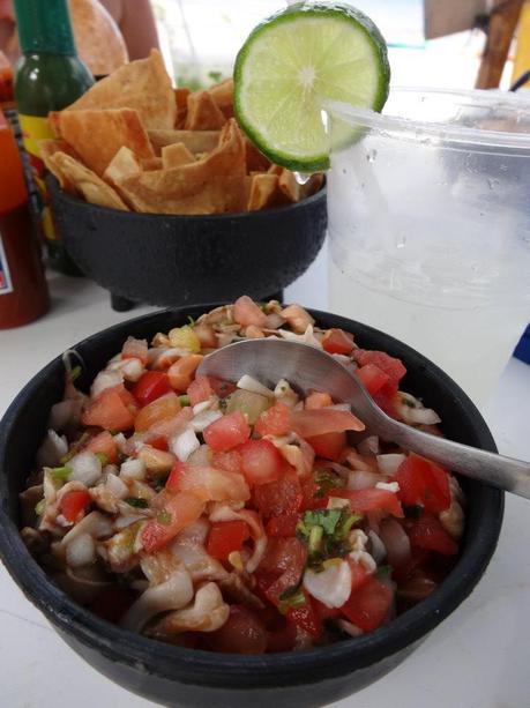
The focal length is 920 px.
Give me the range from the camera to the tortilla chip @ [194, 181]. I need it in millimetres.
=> 417 mm
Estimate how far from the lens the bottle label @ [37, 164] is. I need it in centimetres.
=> 48.2 cm
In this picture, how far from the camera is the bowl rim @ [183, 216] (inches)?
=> 16.1 in
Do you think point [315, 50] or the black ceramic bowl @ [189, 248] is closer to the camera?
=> point [315, 50]
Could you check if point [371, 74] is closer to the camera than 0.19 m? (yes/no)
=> no
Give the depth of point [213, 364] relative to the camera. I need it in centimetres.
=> 34.2 cm
